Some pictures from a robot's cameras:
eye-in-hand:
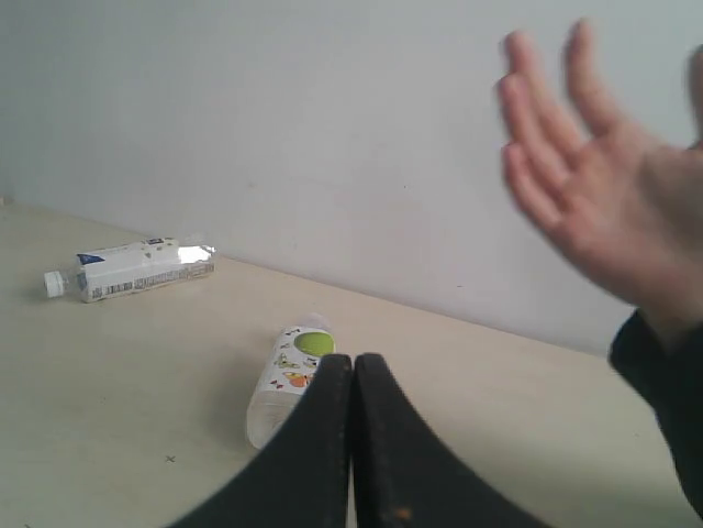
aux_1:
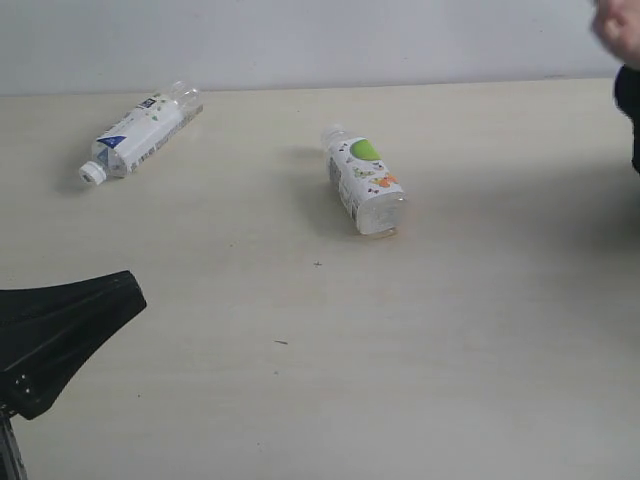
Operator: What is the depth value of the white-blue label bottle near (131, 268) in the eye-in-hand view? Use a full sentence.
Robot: Measured from the camera, the white-blue label bottle near (131, 268) in the eye-in-hand view is 27.1 in away.
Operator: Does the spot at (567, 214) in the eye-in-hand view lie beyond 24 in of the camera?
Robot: No.
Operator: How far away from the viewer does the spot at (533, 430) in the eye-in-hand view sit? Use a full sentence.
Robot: From where the picture was taken, the spot at (533, 430) in the eye-in-hand view is about 20.6 in away.
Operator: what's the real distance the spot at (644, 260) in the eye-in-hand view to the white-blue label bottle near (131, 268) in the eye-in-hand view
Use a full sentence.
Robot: A straight line from the spot at (644, 260) in the eye-in-hand view to the white-blue label bottle near (131, 268) in the eye-in-hand view would be 23.5 in long.
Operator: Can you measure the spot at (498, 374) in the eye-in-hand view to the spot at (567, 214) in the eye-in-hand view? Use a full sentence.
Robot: Measured in 3D, the distance from the spot at (498, 374) in the eye-in-hand view to the spot at (567, 214) in the eye-in-hand view is 14.4 in.
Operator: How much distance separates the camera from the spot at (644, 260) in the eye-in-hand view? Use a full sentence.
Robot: The estimated depth of the spot at (644, 260) in the eye-in-hand view from the camera is 10.4 in.
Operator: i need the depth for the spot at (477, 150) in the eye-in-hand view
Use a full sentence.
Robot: The camera depth at the spot at (477, 150) in the eye-in-hand view is 25.3 in.
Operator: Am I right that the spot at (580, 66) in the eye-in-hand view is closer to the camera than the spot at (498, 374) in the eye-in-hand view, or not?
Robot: Yes.
